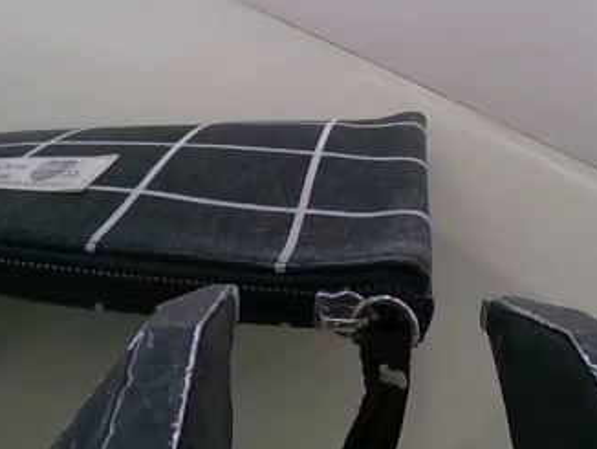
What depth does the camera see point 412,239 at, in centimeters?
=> 12.6 cm.
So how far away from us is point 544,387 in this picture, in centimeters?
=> 7.9 cm.
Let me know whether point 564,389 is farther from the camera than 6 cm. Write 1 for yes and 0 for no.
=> 1
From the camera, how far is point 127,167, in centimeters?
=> 16.2 cm.
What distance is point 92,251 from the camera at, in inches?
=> 5.1 in.
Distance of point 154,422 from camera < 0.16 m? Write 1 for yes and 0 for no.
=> 1
